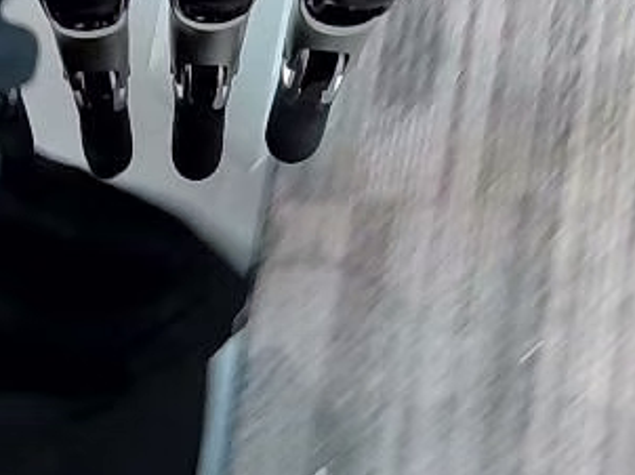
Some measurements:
(1) Report the depth difference of pixel column 406, row 45 with respect to pixel column 589, row 267. Measure in m. Just the number.
Solution: 0.062
(2) Is pixel column 390, row 402 or is pixel column 211, row 110 the farther one from the camera?
Solution: pixel column 390, row 402
(3) Checking: how far is pixel column 610, row 324 from my camera right now? Measure in m. Just the number.
Solution: 0.327
